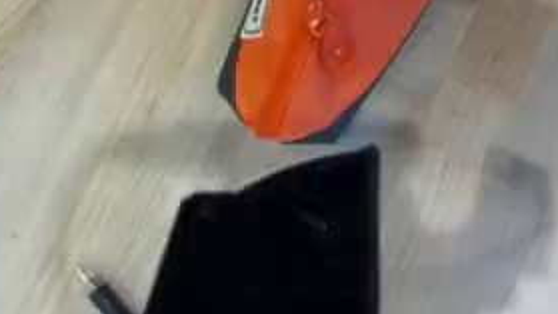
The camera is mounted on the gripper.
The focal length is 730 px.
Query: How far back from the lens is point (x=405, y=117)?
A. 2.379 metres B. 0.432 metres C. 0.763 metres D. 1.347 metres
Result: B
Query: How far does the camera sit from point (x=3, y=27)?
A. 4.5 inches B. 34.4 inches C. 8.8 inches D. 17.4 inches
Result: D
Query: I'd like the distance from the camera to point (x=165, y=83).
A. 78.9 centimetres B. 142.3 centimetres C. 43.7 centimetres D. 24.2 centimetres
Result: C
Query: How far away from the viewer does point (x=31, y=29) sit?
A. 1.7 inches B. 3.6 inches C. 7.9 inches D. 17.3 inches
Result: D
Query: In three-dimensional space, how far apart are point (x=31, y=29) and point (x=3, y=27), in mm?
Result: 15 millimetres
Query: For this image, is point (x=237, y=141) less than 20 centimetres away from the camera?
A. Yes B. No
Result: B
